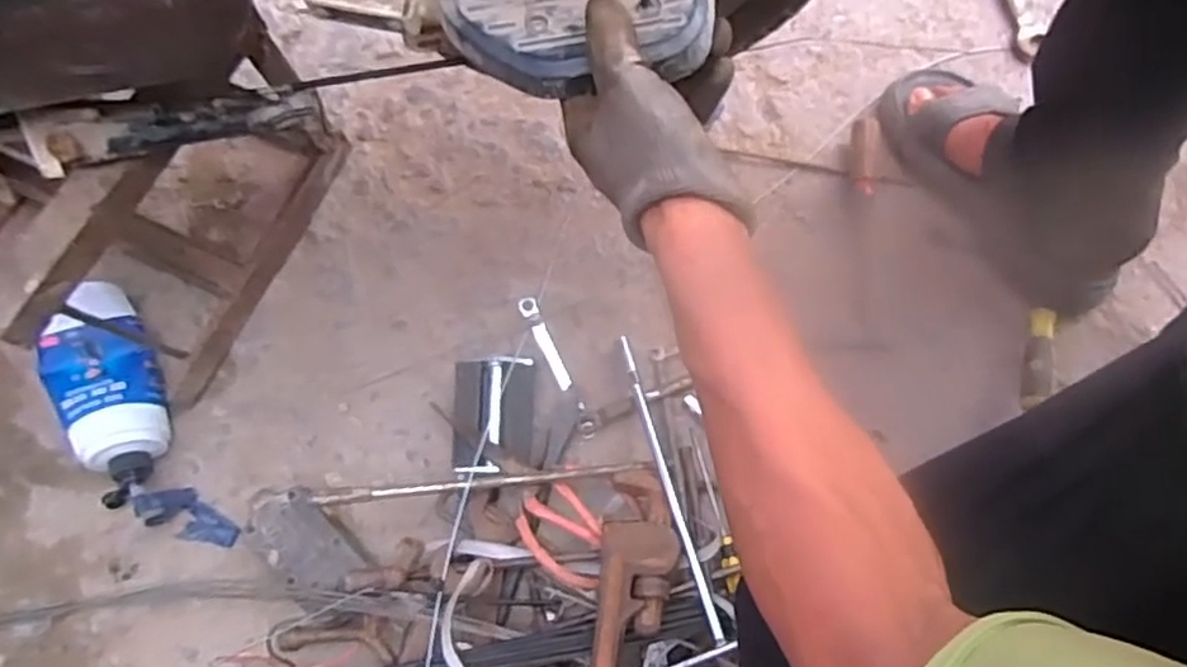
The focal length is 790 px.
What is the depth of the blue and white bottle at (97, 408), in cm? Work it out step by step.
Edges: (67, 298), (149, 477)
Real size parallel to the image plane ~ 16.8 cm
Apparent size = sqrt((149 - 67)**2 + (477 - 298)**2) = 197 px
Distance = focal length * real size / apparent size = 790 * 16.8 / 197 = 67.4 cm
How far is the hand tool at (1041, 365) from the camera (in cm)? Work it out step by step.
Edges: (1041, 308), (1037, 405)
Real size parallel to the image plane ~ 8.9 cm
Apparent size = sqrt((1041 - 1037)**2 + (405 - 308)**2) = 97 px
Distance = focal length * real size / apparent size = 790 * 8.9 / 97 = 72.5 cm
